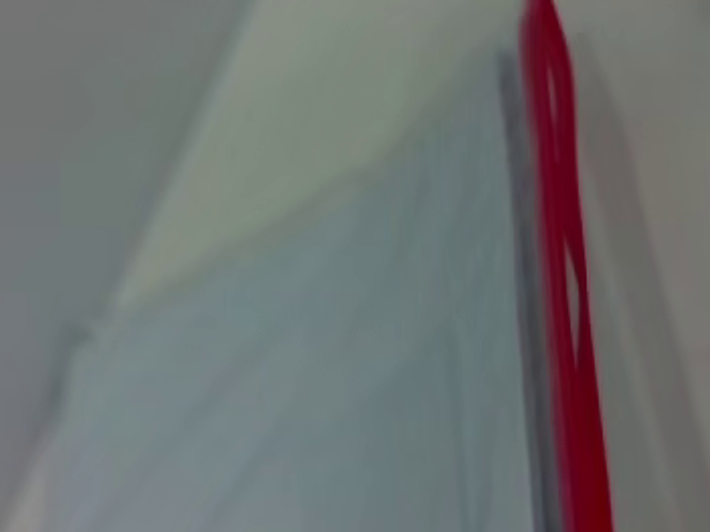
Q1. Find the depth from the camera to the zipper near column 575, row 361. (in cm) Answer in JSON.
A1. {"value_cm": 31.2}

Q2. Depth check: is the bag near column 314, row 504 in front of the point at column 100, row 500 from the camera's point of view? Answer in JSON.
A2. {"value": true}

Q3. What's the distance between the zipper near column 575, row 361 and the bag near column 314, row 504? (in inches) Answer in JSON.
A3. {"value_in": 3.1}

